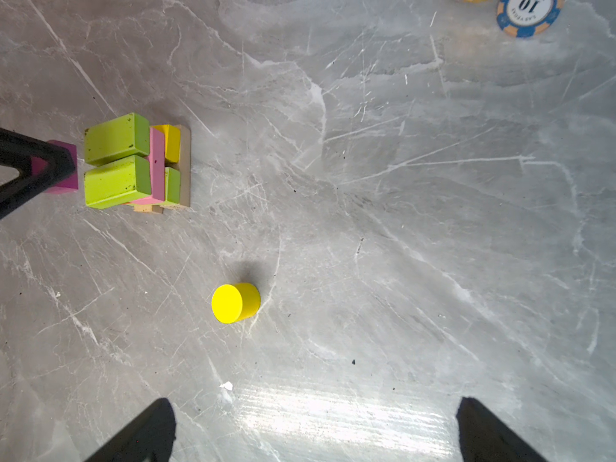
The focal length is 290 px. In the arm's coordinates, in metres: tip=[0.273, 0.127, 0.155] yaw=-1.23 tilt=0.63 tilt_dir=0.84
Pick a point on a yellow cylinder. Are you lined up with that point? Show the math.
Yellow cylinder: pixel (234, 303)
Going straight down, the gripper lands at: (371, 330)
Error right in the image: about -0.105 m
Error up in the image: about 0.021 m
Image right, in the arm's axes = (cos(yaw), sin(yaw)) = (cos(-1.23), sin(-1.23)) = (0.334, -0.942)
Image up, in the arm's axes = (-sin(yaw), cos(yaw)) = (0.942, 0.334)
Move = error right * image right + error up * image up = -0.105 * (0.334, -0.942) + 0.021 * (0.942, 0.334) = (-0.015, 0.106) m
Target = tip + move = (0.273, 0.127) + (-0.015, 0.106) = (0.258, 0.233) m
Length of the move = sqrt((-0.015)^2 + 0.106^2) = 0.107 m
Lined up (within 0.02 m)? 0.107 >= 0.02, so no
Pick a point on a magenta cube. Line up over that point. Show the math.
Magenta cube: pixel (69, 180)
Going straight down, the gripper lands at: (371, 330)
Error right in the image: about -0.200 m
Error up in the image: about 0.107 m
Image right, in the arm's axes = (cos(yaw), sin(yaw)) = (cos(-1.23), sin(-1.23)) = (0.334, -0.942)
Image up, in the arm's axes = (-sin(yaw), cos(yaw)) = (0.942, 0.334)
Move = error right * image right + error up * image up = -0.200 * (0.334, -0.942) + 0.107 * (0.942, 0.334) = (0.034, 0.224) m
Target = tip + move = (0.273, 0.127) + (0.034, 0.224) = (0.307, 0.351) m
Length of the move = sqrt(0.034^2 + 0.224^2) = 0.227 m
Lined up to begin with (within 0.02 m)? 0.227 >= 0.02, so no
